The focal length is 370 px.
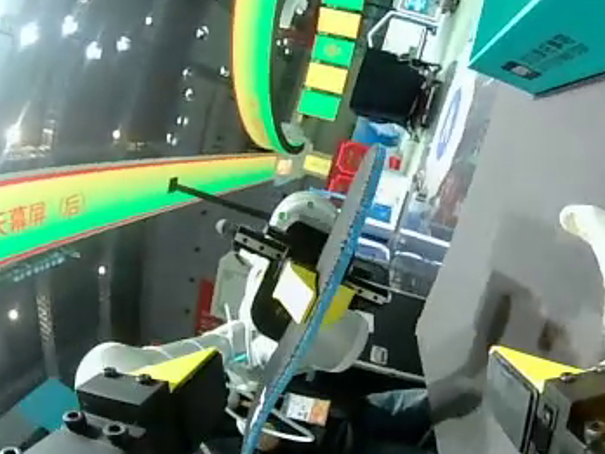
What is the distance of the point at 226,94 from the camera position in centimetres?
749.8

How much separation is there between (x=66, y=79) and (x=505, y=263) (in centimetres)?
539.8

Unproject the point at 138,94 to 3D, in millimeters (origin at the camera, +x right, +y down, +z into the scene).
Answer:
(-2759, -2121, 5376)

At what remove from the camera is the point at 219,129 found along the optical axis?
7.688m

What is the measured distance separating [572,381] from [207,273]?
25.029 ft

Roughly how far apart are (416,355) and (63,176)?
493.0cm

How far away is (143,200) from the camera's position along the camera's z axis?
6.154 m

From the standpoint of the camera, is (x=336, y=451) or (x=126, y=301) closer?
(x=336, y=451)

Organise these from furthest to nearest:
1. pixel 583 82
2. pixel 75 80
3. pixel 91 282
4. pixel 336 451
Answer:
pixel 91 282 → pixel 75 80 → pixel 336 451 → pixel 583 82

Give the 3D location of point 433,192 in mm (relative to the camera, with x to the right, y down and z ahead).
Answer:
(1568, -423, 4228)

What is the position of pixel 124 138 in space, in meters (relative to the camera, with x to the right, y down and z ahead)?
(-2.969, -1.420, 5.458)

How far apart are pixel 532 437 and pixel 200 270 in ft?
25.122

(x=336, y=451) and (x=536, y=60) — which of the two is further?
(x=336, y=451)

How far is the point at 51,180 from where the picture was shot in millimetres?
4199

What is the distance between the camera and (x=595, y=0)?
0.205 meters

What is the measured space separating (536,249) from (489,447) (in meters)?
0.275

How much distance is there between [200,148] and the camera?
7.387 m

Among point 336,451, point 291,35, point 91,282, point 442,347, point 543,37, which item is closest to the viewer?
point 543,37

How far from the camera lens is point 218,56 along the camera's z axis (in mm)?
6739

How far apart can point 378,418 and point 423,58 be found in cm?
658.3

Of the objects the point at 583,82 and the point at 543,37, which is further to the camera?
the point at 583,82

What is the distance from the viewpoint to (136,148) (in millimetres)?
5780

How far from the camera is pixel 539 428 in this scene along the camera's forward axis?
67 millimetres
